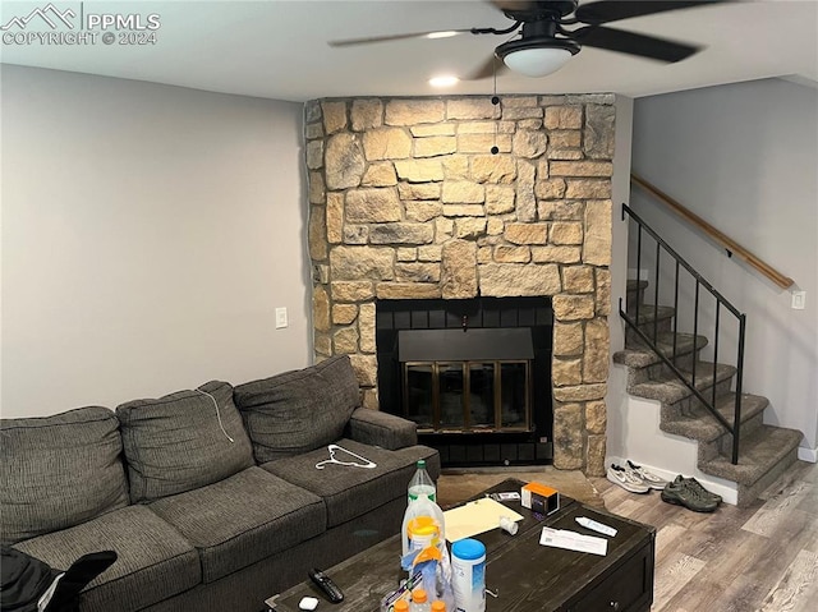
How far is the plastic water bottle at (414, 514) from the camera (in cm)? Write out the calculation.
Opposite edges: (423, 493), (404, 554)
Physical size across the view ≈ 20.7 cm
Size in pixels = √((423 - 404)² + (554 - 493)²) = 64 px
Focal length ≈ 650 px
Depth = focal length × physical size / size in pixels = 650 × 20.7 / 64 = 210.2 cm
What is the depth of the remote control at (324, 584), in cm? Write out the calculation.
Opposite edges: (311, 570), (341, 602)
Physical size across the view ≈ 13.6 cm
Size in pixels = √((341 - 311)² + (602 - 570)²) = 44 px
Depth = focal length × physical size / size in pixels = 650 × 13.6 / 44 = 200.9 cm
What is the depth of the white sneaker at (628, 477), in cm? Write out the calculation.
Opposite edges: (607, 468), (648, 492)
Physical size across the view ≈ 29.2 cm
Size in pixels = √((648 - 607)² + (492 - 468)²) = 48 px
Depth = focal length × physical size / size in pixels = 650 × 29.2 / 48 = 395.4 cm
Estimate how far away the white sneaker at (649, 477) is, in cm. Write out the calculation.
Opposite edges: (625, 464), (665, 487)
Physical size across the view ≈ 28.1 cm
Size in pixels = √((665 - 625)² + (487 - 464)²) = 46 px
Depth = focal length × physical size / size in pixels = 650 × 28.1 / 46 = 397.1 cm
